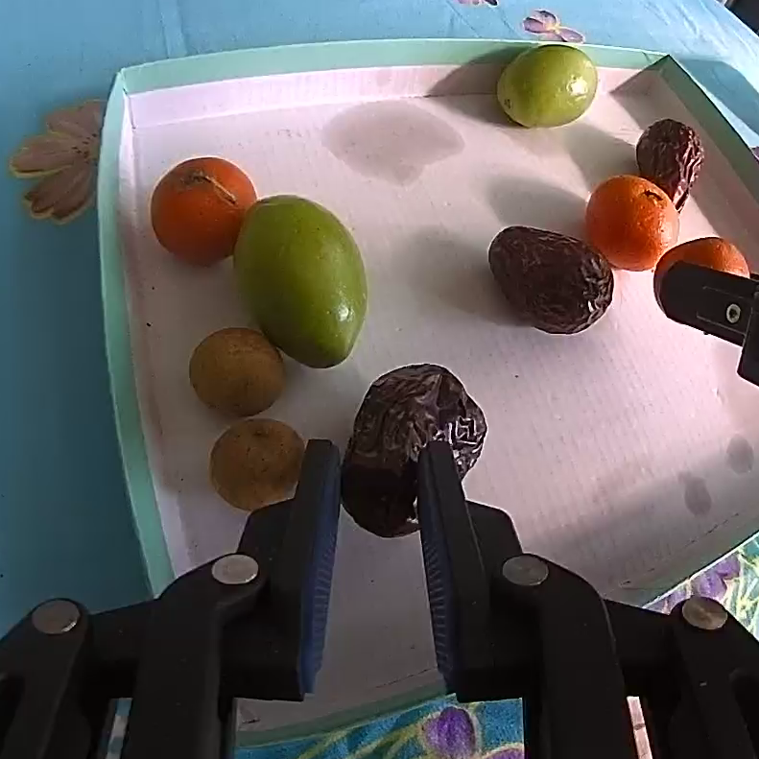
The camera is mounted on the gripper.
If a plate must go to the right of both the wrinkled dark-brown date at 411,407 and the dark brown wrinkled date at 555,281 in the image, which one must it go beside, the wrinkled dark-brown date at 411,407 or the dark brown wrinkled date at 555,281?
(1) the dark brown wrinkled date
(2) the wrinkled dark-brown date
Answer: 1
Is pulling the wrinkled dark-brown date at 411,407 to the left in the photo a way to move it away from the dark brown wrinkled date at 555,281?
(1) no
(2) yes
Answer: 2
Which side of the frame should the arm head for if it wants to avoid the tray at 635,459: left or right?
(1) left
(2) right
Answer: 1
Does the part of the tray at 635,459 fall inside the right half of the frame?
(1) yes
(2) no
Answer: 1
